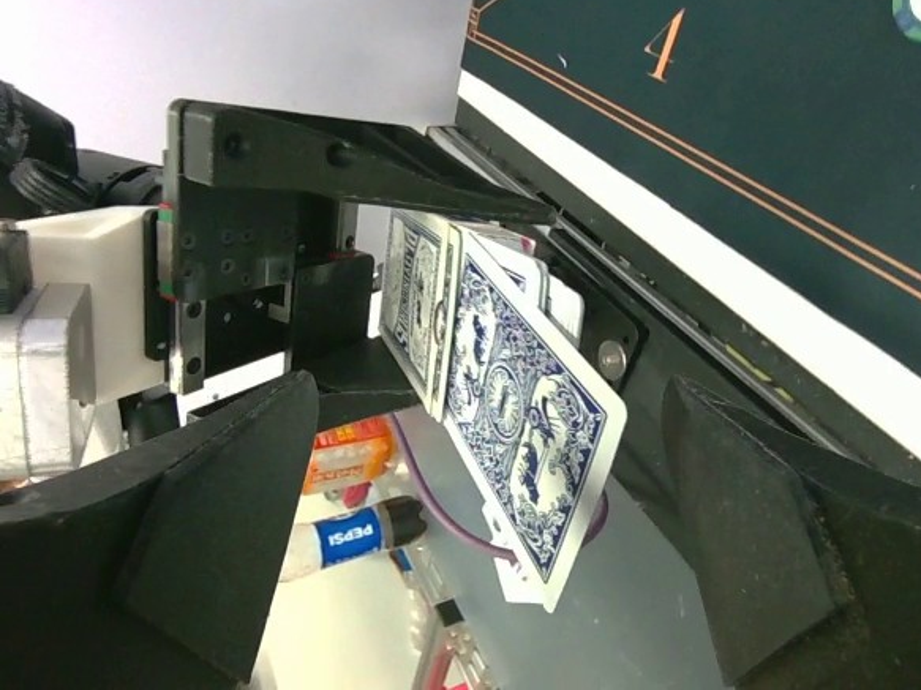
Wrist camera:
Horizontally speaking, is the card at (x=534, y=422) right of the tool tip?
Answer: yep
